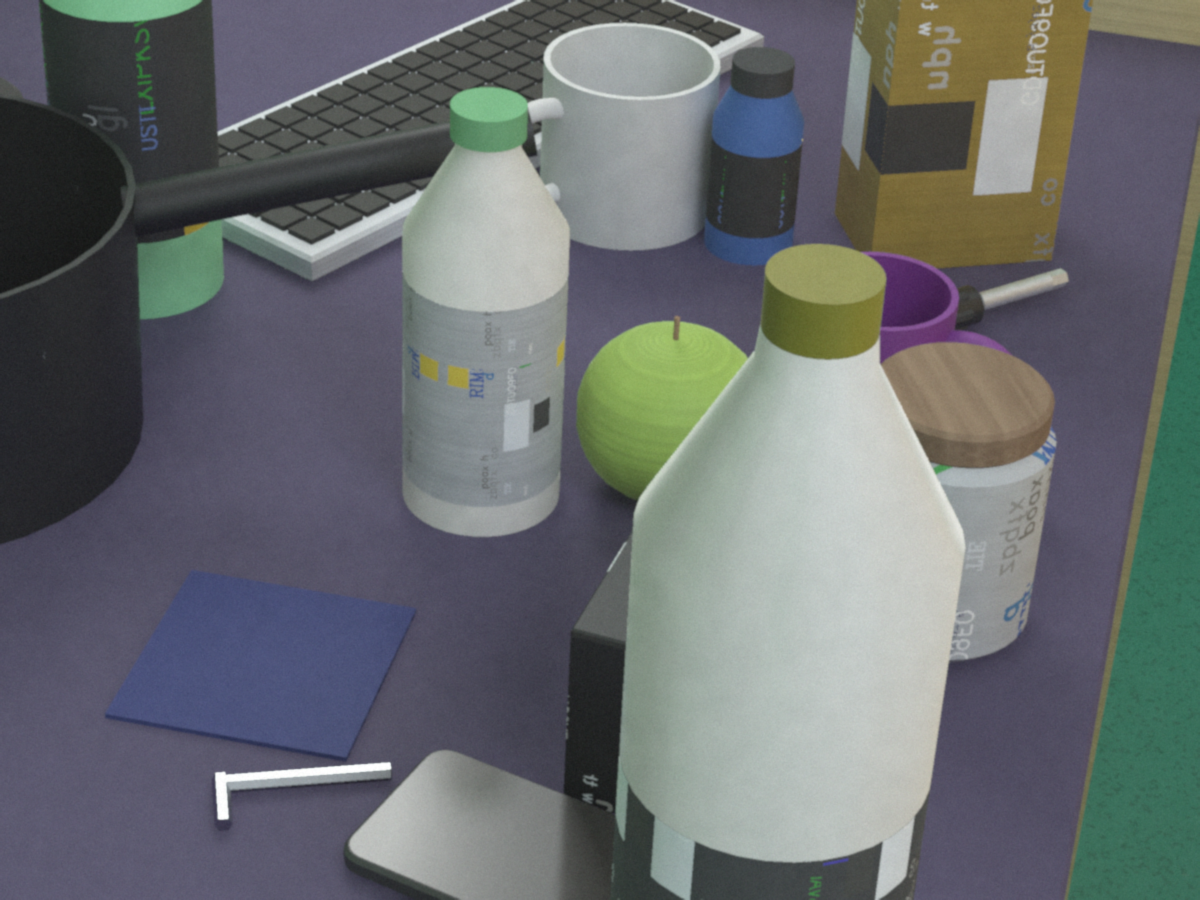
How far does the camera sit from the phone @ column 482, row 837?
About 917 mm.

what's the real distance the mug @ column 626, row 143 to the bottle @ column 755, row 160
approx 63 mm

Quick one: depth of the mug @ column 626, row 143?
I'd say 1255 mm.

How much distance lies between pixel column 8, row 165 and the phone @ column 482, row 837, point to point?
I get 421 mm.

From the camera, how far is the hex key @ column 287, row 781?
Somewhere near 943 mm.

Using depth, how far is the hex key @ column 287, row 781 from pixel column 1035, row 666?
Just about 297 mm.

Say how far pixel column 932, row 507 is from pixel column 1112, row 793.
It comes to 1575 mm.

